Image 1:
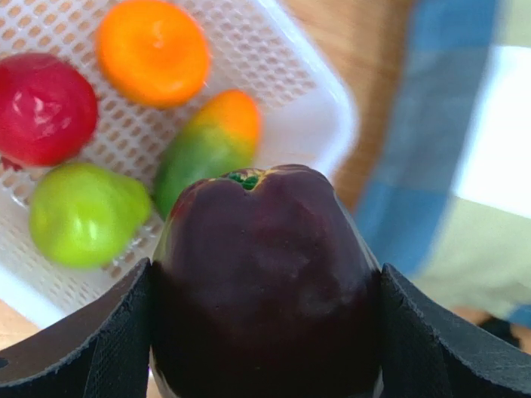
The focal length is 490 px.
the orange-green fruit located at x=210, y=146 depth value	37.6 centimeters
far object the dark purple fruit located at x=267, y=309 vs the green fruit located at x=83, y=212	The green fruit
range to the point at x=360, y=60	51.7 centimeters
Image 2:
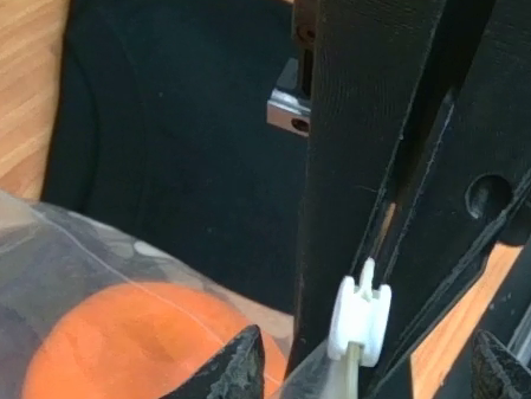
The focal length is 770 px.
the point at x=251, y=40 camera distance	50.8 centimeters
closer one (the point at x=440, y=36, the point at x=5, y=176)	The point at x=440, y=36
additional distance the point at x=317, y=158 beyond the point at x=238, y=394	2.8 centimeters
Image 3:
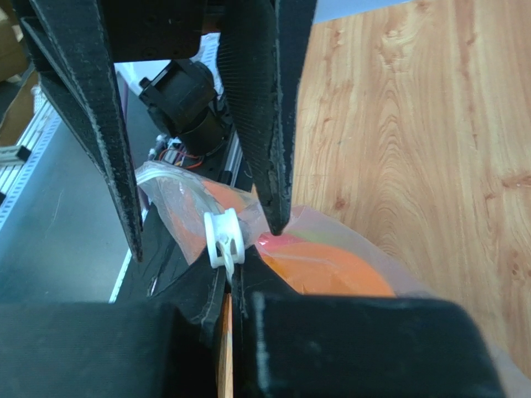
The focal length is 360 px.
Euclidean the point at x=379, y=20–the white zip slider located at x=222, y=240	55.0 centimeters
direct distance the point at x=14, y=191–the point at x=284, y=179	75.9 centimeters
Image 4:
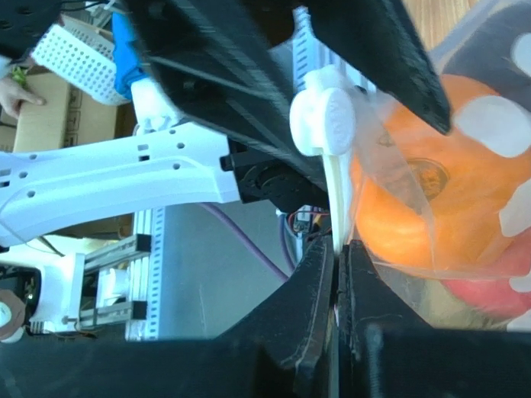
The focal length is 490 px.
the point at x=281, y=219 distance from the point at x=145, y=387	55.3 centimeters
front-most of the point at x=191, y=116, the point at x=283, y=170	The point at x=191, y=116
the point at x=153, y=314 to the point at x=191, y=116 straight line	68.8 centimeters
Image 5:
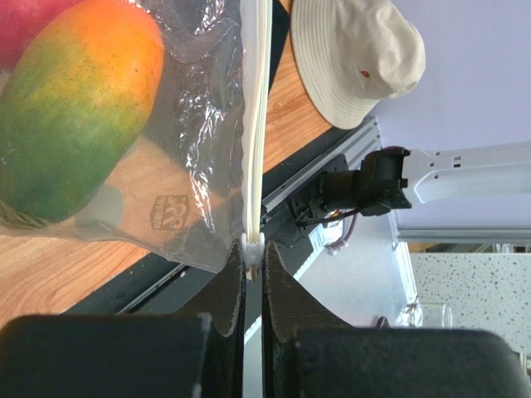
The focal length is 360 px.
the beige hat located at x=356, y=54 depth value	55.7 centimeters
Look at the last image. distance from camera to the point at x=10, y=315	25.2 centimeters
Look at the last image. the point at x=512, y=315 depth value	222.3 centimeters
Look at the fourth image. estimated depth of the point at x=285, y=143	14.9 centimeters
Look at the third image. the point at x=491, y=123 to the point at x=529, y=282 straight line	17.5 centimeters
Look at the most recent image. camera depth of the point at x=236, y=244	13.4 centimeters
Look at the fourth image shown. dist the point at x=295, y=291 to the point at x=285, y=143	6.0 centimeters
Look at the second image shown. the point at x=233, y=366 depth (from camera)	12.5 centimeters
